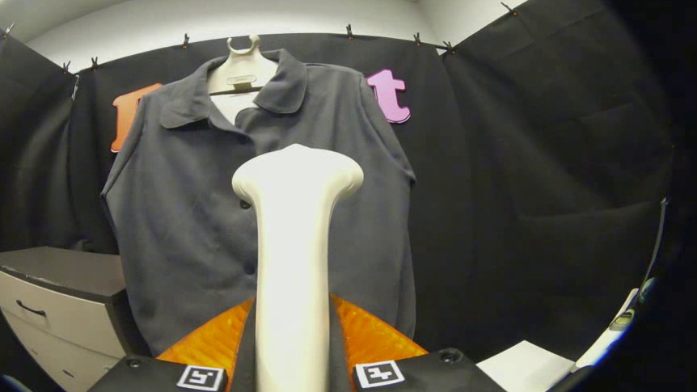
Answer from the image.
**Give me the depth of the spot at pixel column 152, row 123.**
318 mm

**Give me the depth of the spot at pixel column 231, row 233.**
314 mm

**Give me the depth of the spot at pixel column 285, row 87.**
358 mm

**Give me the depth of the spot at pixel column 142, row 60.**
859 mm

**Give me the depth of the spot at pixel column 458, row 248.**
1061 mm

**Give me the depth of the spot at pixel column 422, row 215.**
1054 mm

